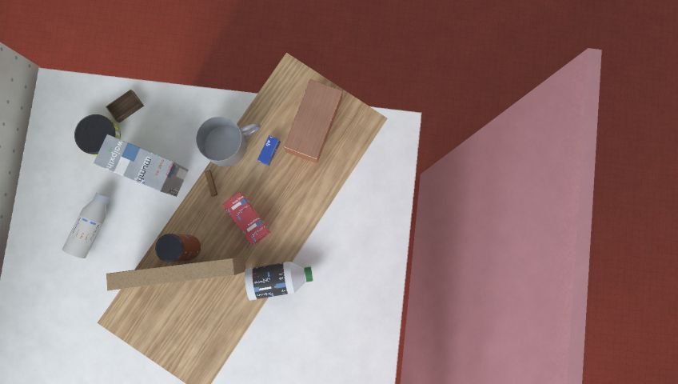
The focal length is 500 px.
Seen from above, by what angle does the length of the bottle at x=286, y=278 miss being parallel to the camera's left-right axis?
~9°
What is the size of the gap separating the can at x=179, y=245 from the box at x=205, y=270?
~0.6 cm
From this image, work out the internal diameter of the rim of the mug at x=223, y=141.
~8.9 cm
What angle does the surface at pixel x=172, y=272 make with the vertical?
~90°
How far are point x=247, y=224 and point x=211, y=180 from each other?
~12.9 cm
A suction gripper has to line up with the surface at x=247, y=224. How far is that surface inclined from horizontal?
~0°
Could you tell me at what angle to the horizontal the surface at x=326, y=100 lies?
~0°
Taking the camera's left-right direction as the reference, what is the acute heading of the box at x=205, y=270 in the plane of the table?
~7°
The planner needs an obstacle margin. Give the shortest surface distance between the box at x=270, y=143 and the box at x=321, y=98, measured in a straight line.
~1.8 cm
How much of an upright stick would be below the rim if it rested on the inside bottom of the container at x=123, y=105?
~1.7 cm
